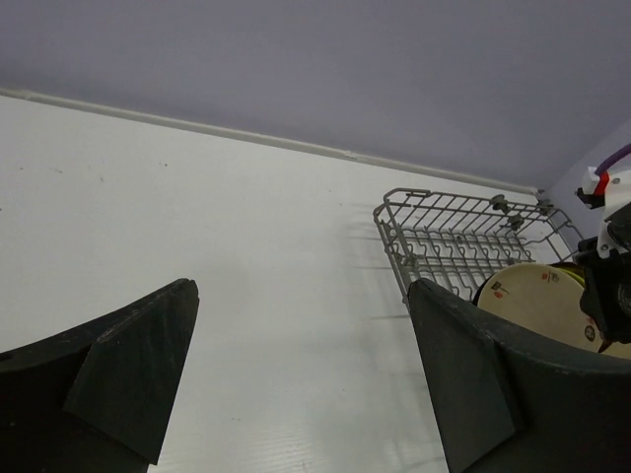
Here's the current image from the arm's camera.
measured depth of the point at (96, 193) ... 20 inches
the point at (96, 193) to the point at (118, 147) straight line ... 4 inches
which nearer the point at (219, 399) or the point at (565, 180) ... the point at (219, 399)
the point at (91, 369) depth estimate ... 3 inches
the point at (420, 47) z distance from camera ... 24 inches
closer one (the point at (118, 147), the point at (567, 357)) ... the point at (567, 357)
